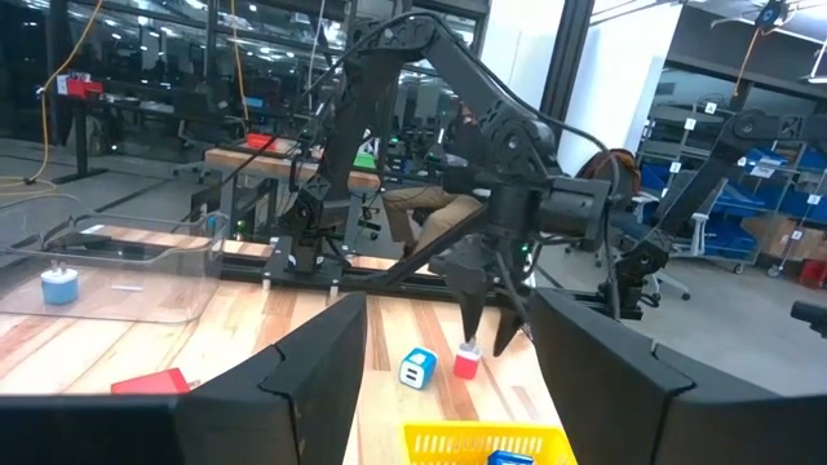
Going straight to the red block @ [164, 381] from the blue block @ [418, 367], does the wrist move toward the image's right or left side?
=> Left
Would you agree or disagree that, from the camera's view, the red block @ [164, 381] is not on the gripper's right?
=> Agree
